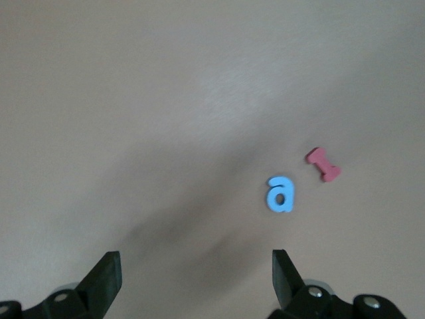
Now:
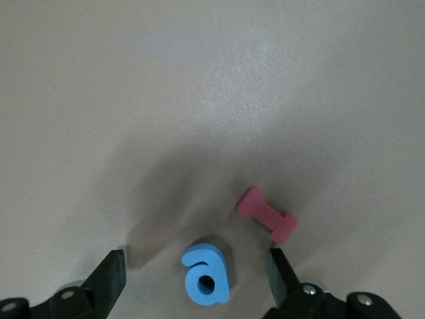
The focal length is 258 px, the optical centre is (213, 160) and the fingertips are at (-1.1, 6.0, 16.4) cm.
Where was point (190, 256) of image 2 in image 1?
[274, 180]
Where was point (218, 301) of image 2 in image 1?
[285, 210]
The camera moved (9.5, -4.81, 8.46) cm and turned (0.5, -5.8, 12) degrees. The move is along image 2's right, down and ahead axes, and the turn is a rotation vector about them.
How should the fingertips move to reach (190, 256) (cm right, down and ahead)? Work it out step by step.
Same point in image 1: (274, 180)
Lens distortion: small
With the camera's turn undone = (274, 180) rotated by (-0.5, 5.8, -12) degrees = (305, 167)
Parallax in x = 305 - 190 = 115 px
Pixels from centre = 305 - 213 = 92 px
Depth = (focal length * move right - pixels from centre * move ahead) / parallax = (258 * 9.5 - 92 * 8.46) / 115 = (2451 - 778.32) / 115 = 1672.68 / 115 = 14.5 cm
Right of the camera = (x - centre x) * depth / focal length = (190 - 213) * 14.5 / 258 = -1.3 cm
Down from the camera = (y - centre y) * depth / focal length = (256 - 160) * 14.5 / 258 = 5.4 cm
Offset = (right, down, depth) - fingertips = (-1.3, 5.4, 14.5) - (-1.1, 6.0, 16.4) = (-0.2, -0.6, -1.9) cm
If I closed now, would that point be between the fingertips? yes
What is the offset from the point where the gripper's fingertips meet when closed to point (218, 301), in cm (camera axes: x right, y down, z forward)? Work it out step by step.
Same point in image 1: (285, 210)
Lens distortion: small
With the camera's turn undone = (285, 210) rotated by (-0.5, 5.8, -12) degrees = (324, 195)
Parallax in x = 324 - 218 = 106 px
Pixels from centre = 324 - 213 = 111 px
Depth = (focal length * move right - pixels from centre * move ahead) / parallax = (258 * 9.5 - 111 * 8.46) / 106 = (2451 - 939.06) / 106 = 1511.94 / 106 = 14.3 cm
Right of the camera = (x - centre x) * depth / focal length = (218 - 213) * 14.3 / 258 = 0.3 cm
Down from the camera = (y - centre y) * depth / focal length = (301 - 160) * 14.3 / 258 = 7.8 cm
Offset = (right, down, depth) - fingertips = (0.3, 7.8, 14.3) - (-1.1, 6.0, 16.4) = (1.4, 1.8, -2.1) cm
If I closed now, would that point be between the fingertips? maybe
